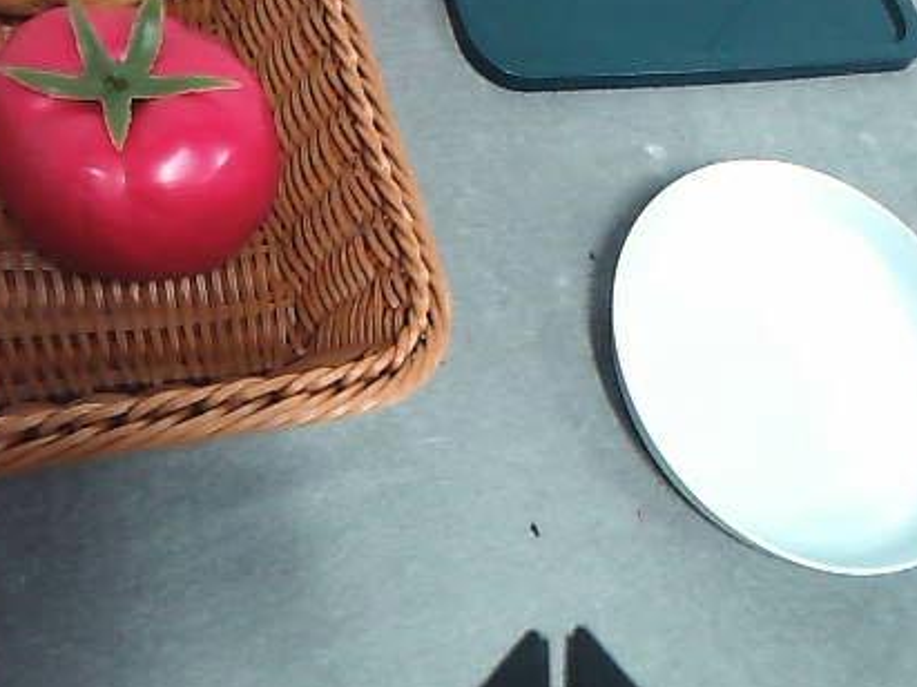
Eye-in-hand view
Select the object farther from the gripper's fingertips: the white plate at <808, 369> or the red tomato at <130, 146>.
white plate

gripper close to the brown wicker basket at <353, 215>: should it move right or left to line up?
left

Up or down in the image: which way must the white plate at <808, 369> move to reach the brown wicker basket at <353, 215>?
up

